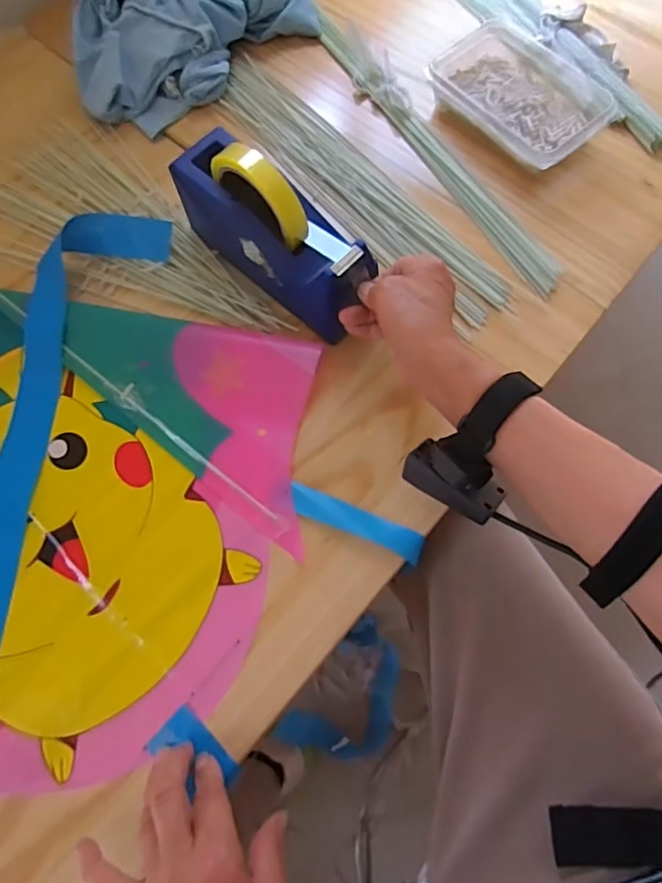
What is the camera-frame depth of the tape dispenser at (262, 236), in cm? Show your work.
Edge pixels: (183, 153), (359, 304)
Actual size across the view ≈ 20.8 cm
Size in pixels = √((359 - 183)² + (304 - 153)²) = 232 px
Focal length ≈ 570 px
Distance from the camera = focal length · actual size / size in pixels = 570 · 20.8 / 232 = 51.1 cm
